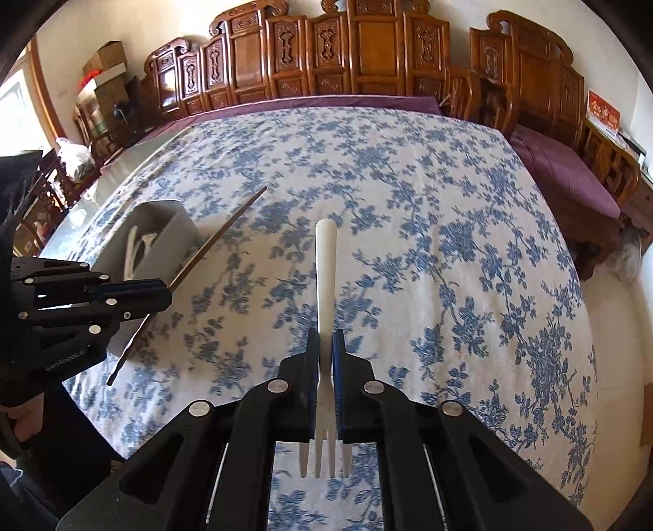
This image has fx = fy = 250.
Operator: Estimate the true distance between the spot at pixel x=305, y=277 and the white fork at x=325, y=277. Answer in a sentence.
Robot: The straight-line distance between the spot at pixel x=305, y=277 and the white fork at x=325, y=277 is 11.2 centimetres.
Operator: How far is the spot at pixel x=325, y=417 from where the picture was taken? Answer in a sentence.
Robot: The distance between the lens and the spot at pixel x=325, y=417 is 11.1 centimetres.
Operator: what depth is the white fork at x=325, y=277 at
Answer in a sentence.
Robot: From the lens, the white fork at x=325, y=277 is about 14.5 centimetres away.
